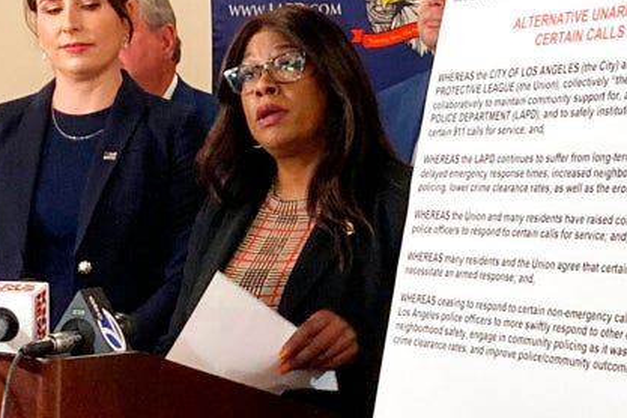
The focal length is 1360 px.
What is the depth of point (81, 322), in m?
1.995
